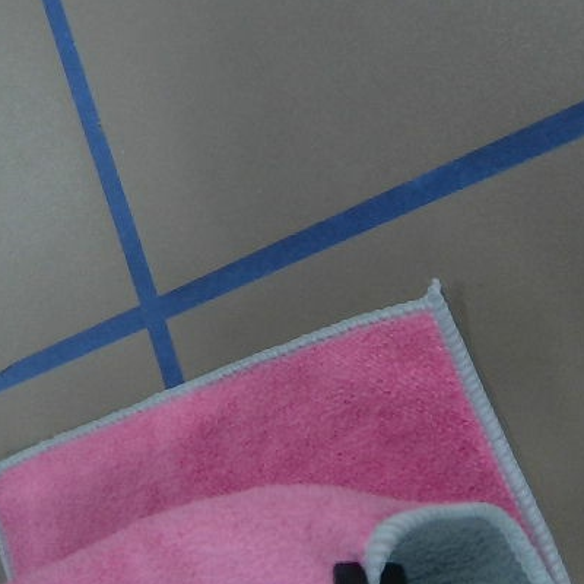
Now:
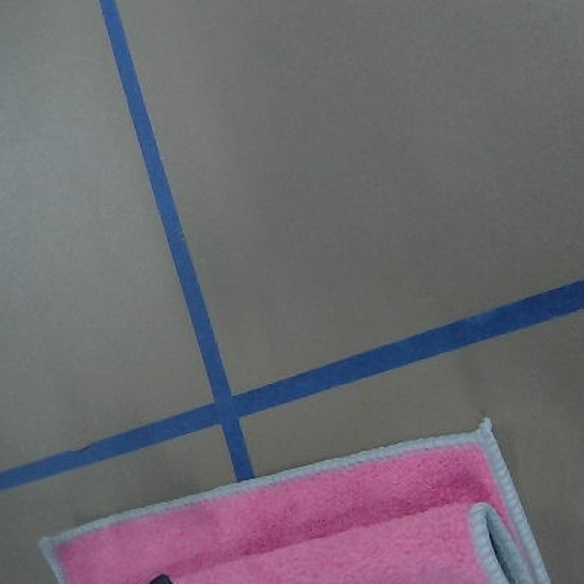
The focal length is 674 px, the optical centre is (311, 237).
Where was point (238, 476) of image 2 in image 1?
[168, 382]
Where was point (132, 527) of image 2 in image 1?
[59, 450]
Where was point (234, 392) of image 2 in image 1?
[159, 291]
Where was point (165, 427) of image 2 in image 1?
[91, 337]
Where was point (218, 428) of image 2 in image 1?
[144, 333]
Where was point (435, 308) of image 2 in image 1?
[373, 177]
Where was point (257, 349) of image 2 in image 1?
[185, 243]
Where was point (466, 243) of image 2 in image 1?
[404, 100]
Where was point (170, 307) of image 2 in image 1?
[91, 207]
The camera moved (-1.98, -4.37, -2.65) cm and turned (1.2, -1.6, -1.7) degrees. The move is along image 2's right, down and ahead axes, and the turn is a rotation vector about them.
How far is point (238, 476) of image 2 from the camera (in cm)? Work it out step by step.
Match in image 1: (168, 382)
Lens distortion: small
Corrected for the turn = (168, 382) rotated by (-1.2, 1.6, 1.7) degrees = (183, 392)
Parallax in y = 392 - 476 = -84 px
Pixels from centre = 392 - 237 = 155 px
Depth = (focal length * move down - pixels from centre * move ahead) / parallax = (674 * (-4.37) - 155 * (-2.65)) / (-84) = (-2945.38 - (-410.75)) / (-84) = -2534.63 / (-84) = 30.2 cm
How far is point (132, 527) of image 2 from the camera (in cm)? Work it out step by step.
Match in image 1: (59, 450)
Lens distortion: small
Corrected for the turn = (59, 450) rotated by (-1.2, 1.6, 1.7) degrees = (72, 456)
Parallax in y = 456 - 527 = -71 px
Pixels from centre = 456 - 237 = 219 px
Depth = (focal length * move down - pixels from centre * move ahead) / parallax = (674 * (-4.37) - 219 * (-2.65)) / (-71) = (-2945.38 - (-580.35)) / (-71) = -2365.03 / (-71) = 33.3 cm
